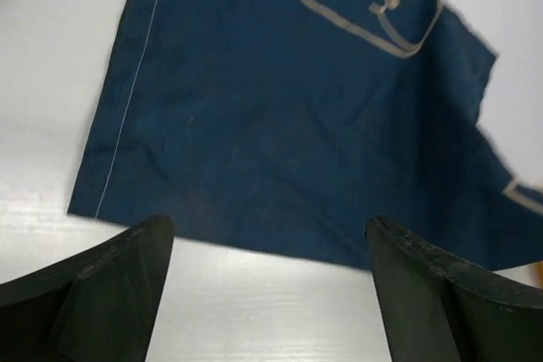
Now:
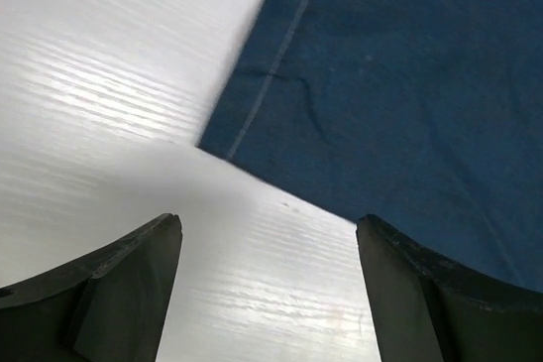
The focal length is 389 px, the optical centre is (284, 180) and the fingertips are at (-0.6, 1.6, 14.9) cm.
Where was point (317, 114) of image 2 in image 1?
[162, 168]
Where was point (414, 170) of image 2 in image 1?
[253, 193]
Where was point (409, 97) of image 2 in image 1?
[234, 141]
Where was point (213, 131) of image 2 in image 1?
[78, 199]
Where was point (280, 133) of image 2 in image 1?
[134, 188]
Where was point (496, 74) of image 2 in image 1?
[299, 111]
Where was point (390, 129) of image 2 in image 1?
[225, 167]
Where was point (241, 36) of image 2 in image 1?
[86, 126]
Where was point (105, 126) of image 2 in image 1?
out of view
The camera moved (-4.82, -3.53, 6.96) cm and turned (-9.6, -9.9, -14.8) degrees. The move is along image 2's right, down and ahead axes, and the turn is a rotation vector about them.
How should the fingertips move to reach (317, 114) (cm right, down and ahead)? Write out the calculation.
Match in image 1: (162, 168)
Lens distortion: small
Corrected for the turn = (162, 168) rotated by (9.6, 9.9, 14.8) degrees = (245, 82)
Shift in x = 245 − 317 = -72 px
Pixels from centre = 245 − 284 = -39 px
Depth = (focal length × move right − pixels from centre × move ahead) / shift = (389 × (-4.82) − (-39) × 6.96) / (-72) = (-1874.98 − (-271.44)) / (-72) = -1603.54 / (-72) = 22.3 cm
Right of the camera = (x − centre x) × depth / focal length = (317 − 284) × 22.3 / 389 = 1.9 cm
Down from the camera = (y − centre y) × depth / focal length = (114 − 180) × 22.3 / 389 = -3.8 cm
From the fingertips = (right, down, depth) − fingertips = (1.9, -3.8, 22.3) − (-0.6, 1.6, 14.9) = (2.5, -5.4, 7.4) cm
If I closed now, would that point be between the fingertips? no
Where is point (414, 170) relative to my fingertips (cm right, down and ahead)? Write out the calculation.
Match in image 1: (253, 193)
Lens distortion: small
Corrected for the turn = (253, 193) rotated by (9.6, 9.9, 14.8) degrees = (326, 128)
Shift in x = 326 − 414 = -88 px
Pixels from centre = 326 − 284 = 42 px
Depth = (focal length × move right − pixels from centre × move ahead) / shift = (389 × (-4.82) − 42 × 6.96) / (-88) = (-1874.98 − 292.32) / (-88) = -2167.3 / (-88) = 24.6 cm
Right of the camera = (x − centre x) × depth / focal length = (414 − 284) × 24.6 / 389 = 8.2 cm
Down from the camera = (y − centre y) × depth / focal length = (170 − 180) × 24.6 / 389 = -0.6 cm
From the fingertips = (right, down, depth) − fingertips = (8.2, -0.6, 24.6) − (-0.6, 1.6, 14.9) = (8.8, -2.2, 9.7) cm
If I closed now, would that point be between the fingertips? no
